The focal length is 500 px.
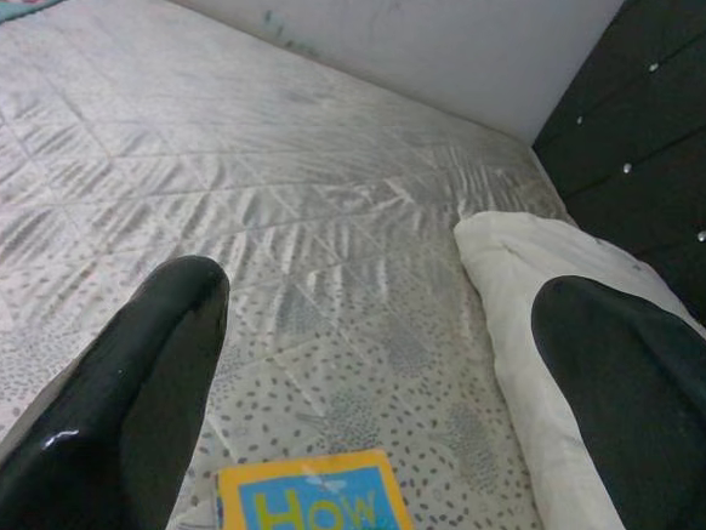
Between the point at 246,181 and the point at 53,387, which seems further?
the point at 246,181

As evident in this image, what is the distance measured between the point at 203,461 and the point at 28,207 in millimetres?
373

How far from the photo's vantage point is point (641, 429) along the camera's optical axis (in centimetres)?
7.2

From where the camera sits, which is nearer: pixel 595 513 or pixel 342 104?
pixel 595 513

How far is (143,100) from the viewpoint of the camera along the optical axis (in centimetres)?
85.6

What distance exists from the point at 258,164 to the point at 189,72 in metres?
0.335

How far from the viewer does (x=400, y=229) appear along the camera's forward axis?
33.51 inches

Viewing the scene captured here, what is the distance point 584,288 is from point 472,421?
531 millimetres

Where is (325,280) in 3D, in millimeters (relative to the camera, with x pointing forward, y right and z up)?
(674, -37, -22)

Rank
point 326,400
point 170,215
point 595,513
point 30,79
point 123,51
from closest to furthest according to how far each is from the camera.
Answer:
point 595,513, point 326,400, point 170,215, point 30,79, point 123,51

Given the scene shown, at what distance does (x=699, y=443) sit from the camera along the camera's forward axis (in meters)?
0.062

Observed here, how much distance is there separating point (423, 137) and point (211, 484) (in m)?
0.992

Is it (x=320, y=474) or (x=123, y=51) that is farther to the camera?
(x=123, y=51)

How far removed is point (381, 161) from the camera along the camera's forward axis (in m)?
1.023

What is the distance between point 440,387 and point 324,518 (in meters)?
0.233

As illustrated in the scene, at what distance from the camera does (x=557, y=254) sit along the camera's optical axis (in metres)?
0.691

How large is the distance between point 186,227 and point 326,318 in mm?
222

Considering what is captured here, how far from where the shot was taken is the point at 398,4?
4.227ft

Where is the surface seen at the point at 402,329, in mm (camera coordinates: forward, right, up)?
(658, 66, -86)

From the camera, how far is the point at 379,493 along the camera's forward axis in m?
0.461

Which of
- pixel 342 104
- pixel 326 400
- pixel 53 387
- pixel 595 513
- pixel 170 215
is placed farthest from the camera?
pixel 342 104

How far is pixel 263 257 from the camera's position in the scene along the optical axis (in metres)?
0.661

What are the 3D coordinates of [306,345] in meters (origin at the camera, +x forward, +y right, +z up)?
(0.573, -0.054, -0.093)
